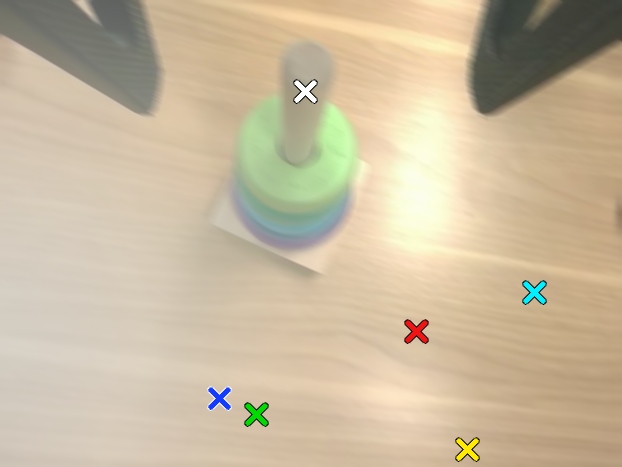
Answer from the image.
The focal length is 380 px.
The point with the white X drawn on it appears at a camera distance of 9.5 cm.
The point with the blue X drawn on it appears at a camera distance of 25.7 cm.
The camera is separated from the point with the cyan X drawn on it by 28.7 cm.
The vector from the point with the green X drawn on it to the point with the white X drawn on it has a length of 23.2 cm.
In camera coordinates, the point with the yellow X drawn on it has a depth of 26.8 cm.
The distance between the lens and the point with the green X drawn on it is 25.8 cm.
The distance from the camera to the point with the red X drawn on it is 27.4 cm.
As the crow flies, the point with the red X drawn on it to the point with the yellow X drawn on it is 9.2 cm.
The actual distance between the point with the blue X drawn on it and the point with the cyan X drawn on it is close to 24.5 cm.
